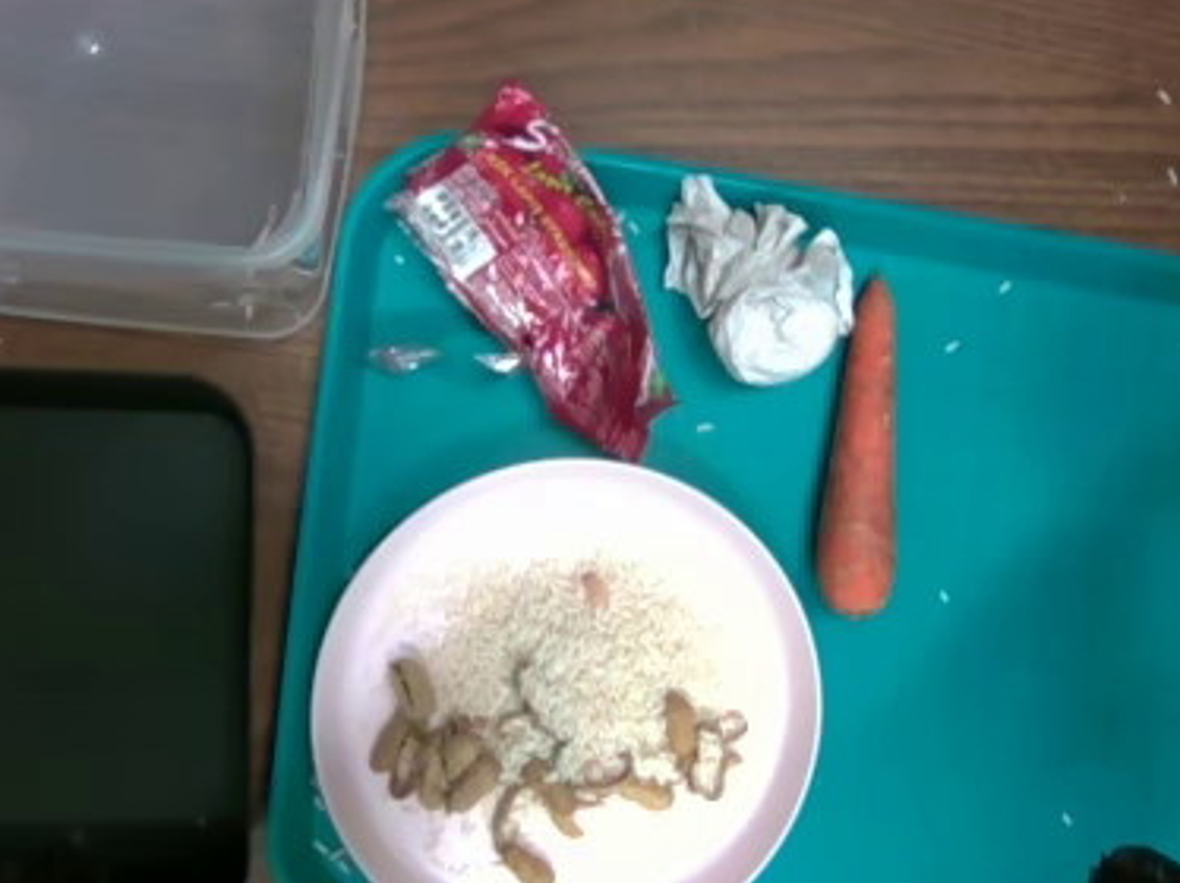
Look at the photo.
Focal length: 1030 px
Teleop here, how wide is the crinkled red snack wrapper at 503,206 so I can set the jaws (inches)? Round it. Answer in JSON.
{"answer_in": 2}
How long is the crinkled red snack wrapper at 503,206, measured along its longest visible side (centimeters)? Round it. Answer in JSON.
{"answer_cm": 12}
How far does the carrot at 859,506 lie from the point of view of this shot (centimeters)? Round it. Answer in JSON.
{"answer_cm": 38}
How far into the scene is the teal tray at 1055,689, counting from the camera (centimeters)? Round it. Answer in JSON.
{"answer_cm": 42}
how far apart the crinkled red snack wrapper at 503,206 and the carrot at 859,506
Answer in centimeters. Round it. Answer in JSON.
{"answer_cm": 17}
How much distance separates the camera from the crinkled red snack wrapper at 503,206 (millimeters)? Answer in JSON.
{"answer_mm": 367}
